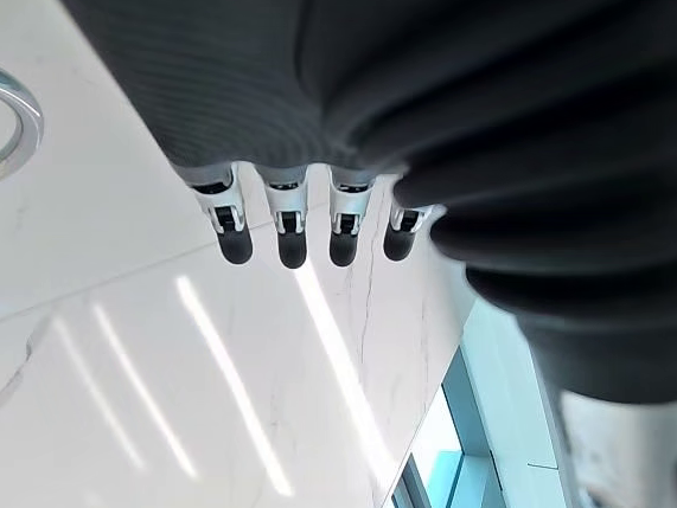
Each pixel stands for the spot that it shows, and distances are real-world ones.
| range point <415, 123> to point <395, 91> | 11 millimeters |
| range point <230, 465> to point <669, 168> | 650 millimeters |
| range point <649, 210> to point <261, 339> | 624 millimeters |
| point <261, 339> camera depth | 641 millimeters |
